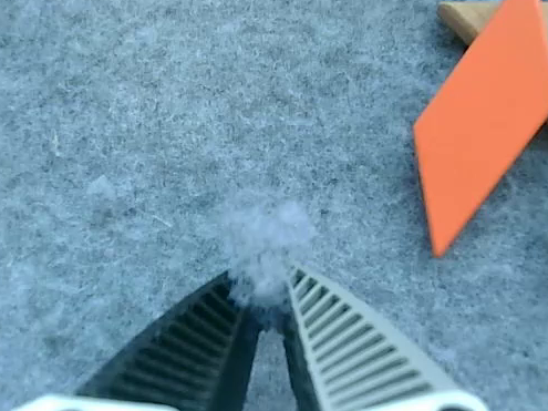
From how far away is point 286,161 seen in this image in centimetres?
13.2

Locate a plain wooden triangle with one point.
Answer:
[466,20]

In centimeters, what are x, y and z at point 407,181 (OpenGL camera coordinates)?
(3.5, 0.6, -12.8)

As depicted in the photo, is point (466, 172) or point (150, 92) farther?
point (150, 92)

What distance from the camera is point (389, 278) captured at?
126mm

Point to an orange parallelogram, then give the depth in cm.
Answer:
(488,110), 11.1 cm

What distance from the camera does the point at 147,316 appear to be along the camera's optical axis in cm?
13.3

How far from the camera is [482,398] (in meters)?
0.121

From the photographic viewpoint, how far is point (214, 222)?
0.436 feet

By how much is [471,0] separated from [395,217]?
0.204ft

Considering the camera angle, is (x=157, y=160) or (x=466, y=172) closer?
(x=466, y=172)

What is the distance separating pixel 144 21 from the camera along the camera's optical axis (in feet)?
0.463

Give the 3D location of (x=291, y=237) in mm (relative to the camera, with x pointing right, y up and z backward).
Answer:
(4, -8, -126)

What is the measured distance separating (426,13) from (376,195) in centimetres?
5.1

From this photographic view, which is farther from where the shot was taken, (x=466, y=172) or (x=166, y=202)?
(x=166, y=202)

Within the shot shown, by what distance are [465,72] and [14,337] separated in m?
0.132

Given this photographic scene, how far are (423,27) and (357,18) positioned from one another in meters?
0.018

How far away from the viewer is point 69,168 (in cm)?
13.9

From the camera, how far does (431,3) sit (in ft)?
0.433
